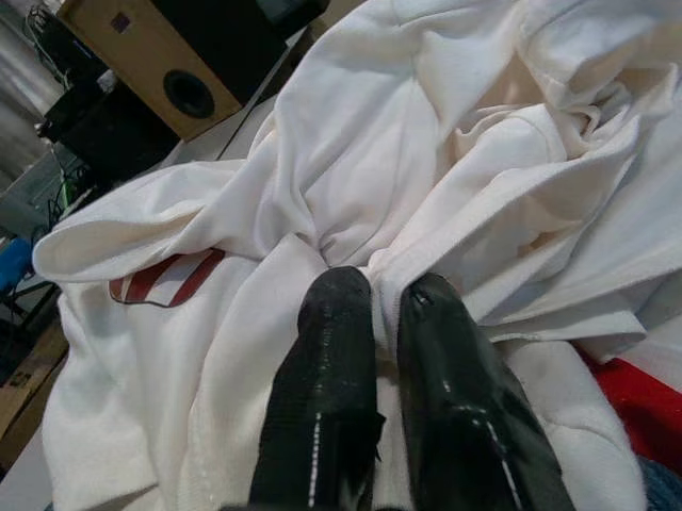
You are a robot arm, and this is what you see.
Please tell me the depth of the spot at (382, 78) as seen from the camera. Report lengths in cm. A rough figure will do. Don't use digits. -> Fifteen centimetres.
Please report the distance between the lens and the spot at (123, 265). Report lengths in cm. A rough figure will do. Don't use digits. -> Fourteen centimetres.
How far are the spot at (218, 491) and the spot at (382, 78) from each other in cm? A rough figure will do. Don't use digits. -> Thirteen centimetres.
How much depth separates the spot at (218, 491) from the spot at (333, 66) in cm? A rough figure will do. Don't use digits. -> Six centimetres.
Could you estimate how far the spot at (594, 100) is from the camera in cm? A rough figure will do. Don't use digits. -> Thirteen centimetres.
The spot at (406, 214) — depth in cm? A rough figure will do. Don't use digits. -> Fourteen centimetres.
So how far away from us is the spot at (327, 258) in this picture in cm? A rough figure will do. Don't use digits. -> Fourteen centimetres.
